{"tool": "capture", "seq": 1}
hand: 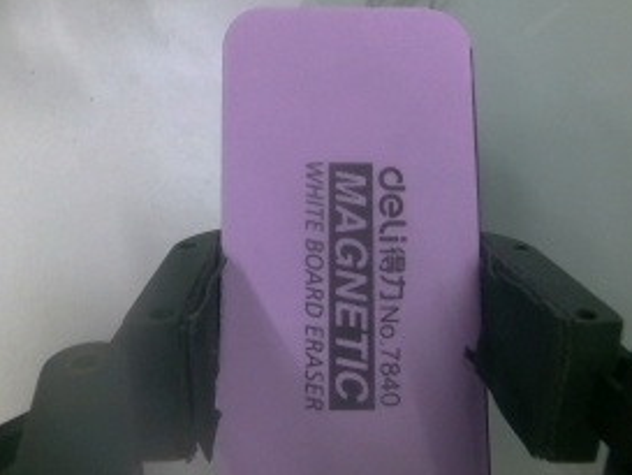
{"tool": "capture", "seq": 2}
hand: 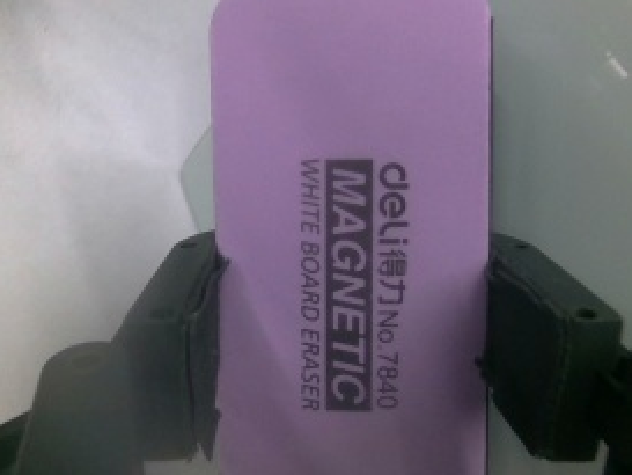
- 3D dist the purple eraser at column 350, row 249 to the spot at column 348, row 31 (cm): 3.4
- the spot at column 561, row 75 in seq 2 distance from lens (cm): 11.7
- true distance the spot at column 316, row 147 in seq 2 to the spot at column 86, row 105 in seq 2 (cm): 15.8
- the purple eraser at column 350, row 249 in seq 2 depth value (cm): 7.9
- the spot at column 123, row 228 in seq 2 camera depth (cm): 18.3
